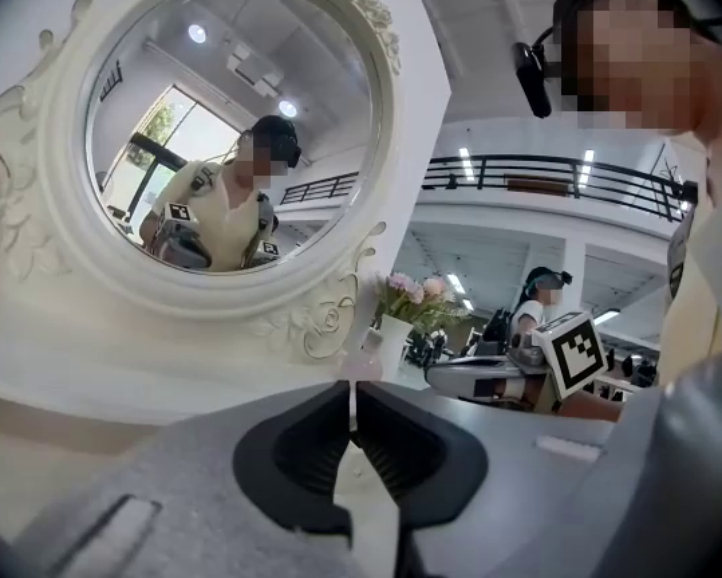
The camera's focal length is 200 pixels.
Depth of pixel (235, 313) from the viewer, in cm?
approx. 23.3 cm
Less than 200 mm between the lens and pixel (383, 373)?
no
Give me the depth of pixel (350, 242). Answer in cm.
approx. 35.5 cm
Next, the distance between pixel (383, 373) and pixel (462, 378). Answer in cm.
approx. 27.4 cm
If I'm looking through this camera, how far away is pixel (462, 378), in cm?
approx. 19.1 cm
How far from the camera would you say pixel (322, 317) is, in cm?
approx. 34.2 cm
